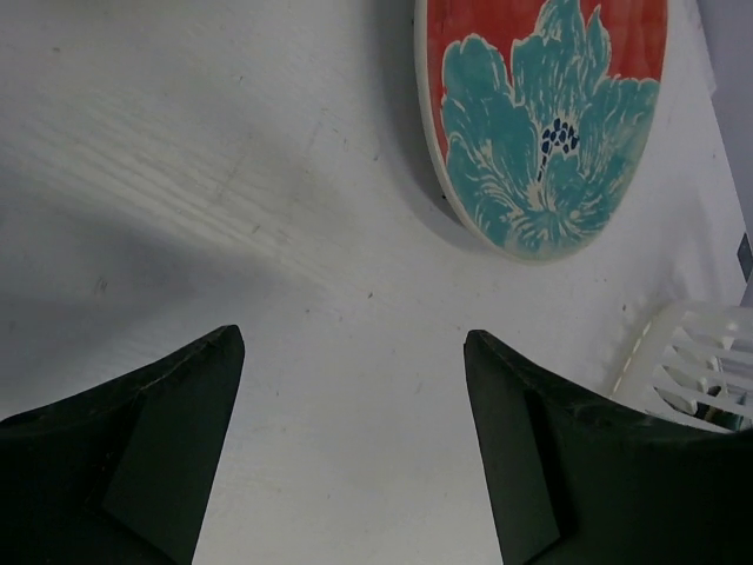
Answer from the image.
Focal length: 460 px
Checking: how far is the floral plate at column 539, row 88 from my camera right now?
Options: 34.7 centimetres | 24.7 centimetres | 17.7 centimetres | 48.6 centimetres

24.7 centimetres

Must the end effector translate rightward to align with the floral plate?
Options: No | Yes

Yes

